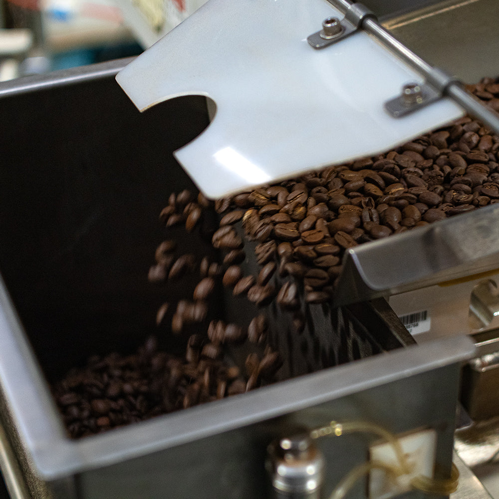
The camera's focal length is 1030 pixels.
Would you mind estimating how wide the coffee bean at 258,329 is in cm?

1 centimeter

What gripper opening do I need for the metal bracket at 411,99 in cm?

1 centimeter

